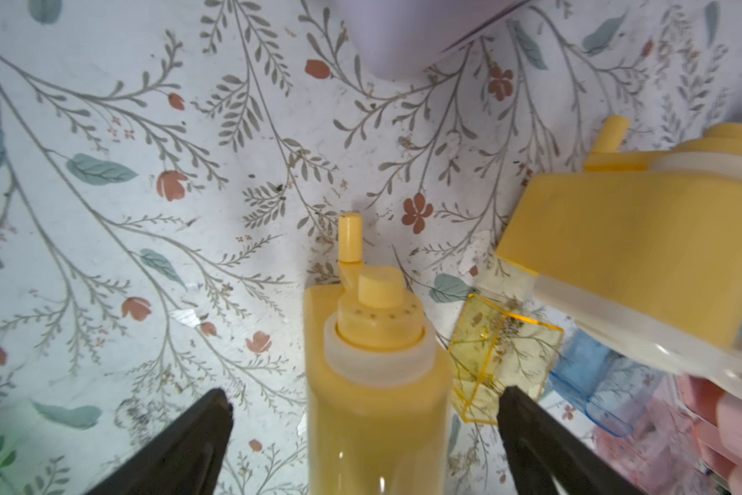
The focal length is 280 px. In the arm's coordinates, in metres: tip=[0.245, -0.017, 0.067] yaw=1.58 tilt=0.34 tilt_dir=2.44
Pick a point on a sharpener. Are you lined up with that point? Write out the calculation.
Sharpener: pixel (372, 386)
Going straight down, the gripper lands at: (372, 401)
Error right in the image ≈ -0.004 m
Error up in the image ≈ 0.019 m
Image right, in the arm's axes = (cos(yaw), sin(yaw)) = (cos(1.58), sin(1.58)) = (-0.009, 1.000)
Image up, in the arm's axes = (-sin(yaw), cos(yaw)) = (-1.000, -0.009)
Move = error right · image right + error up · image up = -0.004 · (-0.009, 1.000) + 0.019 · (-1.000, -0.009) = (-0.019, -0.004) m
New position = tip + move = (0.245, -0.017) + (-0.019, -0.004) = (0.226, -0.021) m
Distance to move = √((-0.019)² + (-0.004)²) = 0.019 m
Lined up (within 0.02 m)? 0.019 < 0.02, so yes
